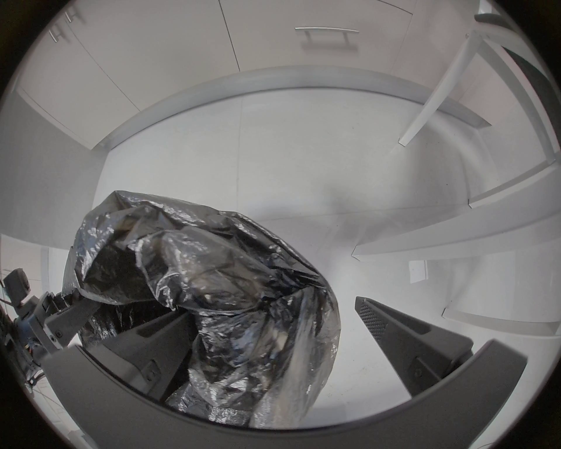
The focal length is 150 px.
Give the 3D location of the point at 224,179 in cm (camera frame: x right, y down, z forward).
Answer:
(-13.8, -11.1, 35.4)

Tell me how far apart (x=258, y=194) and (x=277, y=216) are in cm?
6.9

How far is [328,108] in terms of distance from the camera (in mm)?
383

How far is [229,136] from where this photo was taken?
0.384m

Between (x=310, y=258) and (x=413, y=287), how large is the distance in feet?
0.868

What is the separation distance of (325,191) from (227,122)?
363 millimetres

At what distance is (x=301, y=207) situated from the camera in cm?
32.5

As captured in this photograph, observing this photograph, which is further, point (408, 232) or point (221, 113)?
point (221, 113)

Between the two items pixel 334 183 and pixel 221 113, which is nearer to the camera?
pixel 334 183

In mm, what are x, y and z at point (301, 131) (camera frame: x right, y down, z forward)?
(59, -254, 369)

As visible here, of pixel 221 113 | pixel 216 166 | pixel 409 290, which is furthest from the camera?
pixel 221 113

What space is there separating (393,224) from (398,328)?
1.091ft

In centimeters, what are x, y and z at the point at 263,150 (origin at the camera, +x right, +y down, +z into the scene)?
(-4.4, -19.1, 36.3)

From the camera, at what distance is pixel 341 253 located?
0.980ft

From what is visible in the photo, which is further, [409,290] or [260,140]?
[260,140]

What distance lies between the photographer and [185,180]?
365mm

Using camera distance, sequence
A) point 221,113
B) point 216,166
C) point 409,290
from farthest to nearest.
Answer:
point 221,113
point 216,166
point 409,290

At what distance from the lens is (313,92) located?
1.324 ft

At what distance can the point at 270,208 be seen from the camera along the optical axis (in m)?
0.330

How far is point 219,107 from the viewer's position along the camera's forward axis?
421mm

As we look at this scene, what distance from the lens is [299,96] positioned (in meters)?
0.402

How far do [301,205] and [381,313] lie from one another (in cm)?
27.8

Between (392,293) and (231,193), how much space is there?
1.426 feet
